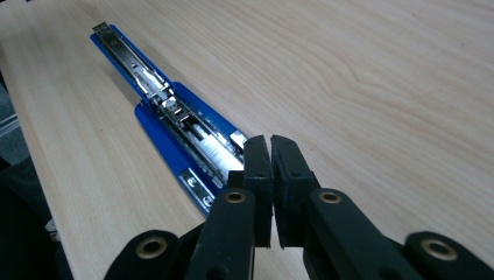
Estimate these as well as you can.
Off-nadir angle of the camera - 32 deg
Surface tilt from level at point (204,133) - 7 deg
